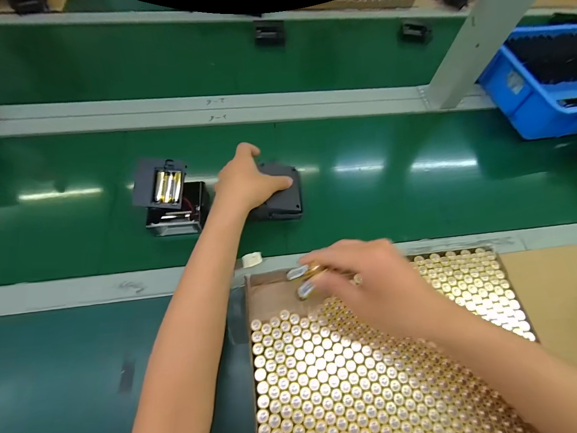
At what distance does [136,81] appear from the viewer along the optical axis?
4.340 ft

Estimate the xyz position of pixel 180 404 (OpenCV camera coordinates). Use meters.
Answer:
(-0.105, 0.183, 0.270)

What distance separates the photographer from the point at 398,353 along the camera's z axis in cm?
35.6

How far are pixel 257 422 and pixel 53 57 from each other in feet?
4.46

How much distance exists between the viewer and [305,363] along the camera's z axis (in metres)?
0.34

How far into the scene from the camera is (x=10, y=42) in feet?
2.95

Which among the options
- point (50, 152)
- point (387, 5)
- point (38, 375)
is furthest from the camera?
point (387, 5)

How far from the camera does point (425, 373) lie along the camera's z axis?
34.6cm

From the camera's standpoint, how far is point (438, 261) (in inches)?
16.23

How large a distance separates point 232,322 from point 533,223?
0.78 meters

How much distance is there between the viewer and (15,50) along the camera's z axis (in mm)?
915

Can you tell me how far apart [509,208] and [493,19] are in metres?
0.47

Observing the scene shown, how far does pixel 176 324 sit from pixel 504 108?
30.61 inches

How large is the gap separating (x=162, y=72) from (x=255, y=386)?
1511mm

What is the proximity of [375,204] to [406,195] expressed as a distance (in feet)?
0.36

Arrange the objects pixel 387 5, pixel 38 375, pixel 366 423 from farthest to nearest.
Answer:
pixel 387 5 > pixel 38 375 > pixel 366 423

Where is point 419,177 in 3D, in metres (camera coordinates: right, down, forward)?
(0.398, -0.119, 0.843)

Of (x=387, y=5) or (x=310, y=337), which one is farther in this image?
(x=387, y=5)

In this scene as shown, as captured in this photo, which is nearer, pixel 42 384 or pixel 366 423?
pixel 366 423

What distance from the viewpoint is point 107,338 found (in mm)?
441

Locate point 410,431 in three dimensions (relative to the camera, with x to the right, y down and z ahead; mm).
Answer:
(141, 247, 319)

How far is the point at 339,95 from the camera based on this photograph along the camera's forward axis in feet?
2.29

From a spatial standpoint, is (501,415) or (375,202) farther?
(375,202)
